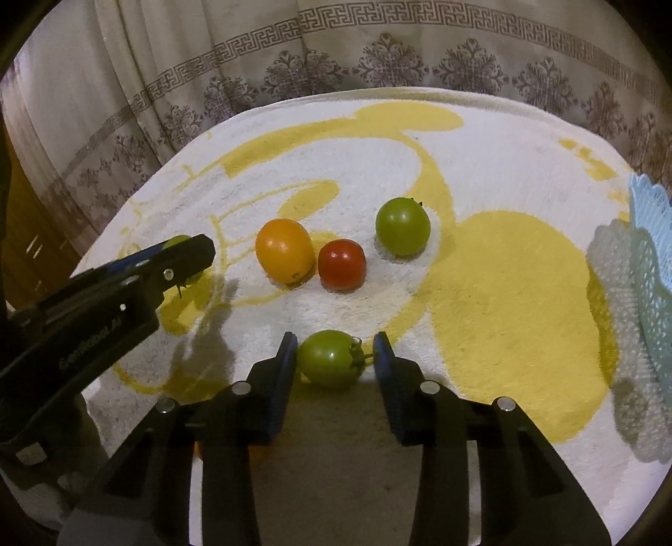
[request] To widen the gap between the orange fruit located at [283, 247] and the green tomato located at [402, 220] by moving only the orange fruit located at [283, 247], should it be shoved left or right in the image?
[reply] Left.
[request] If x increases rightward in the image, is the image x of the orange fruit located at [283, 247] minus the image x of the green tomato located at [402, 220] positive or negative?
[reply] Negative.
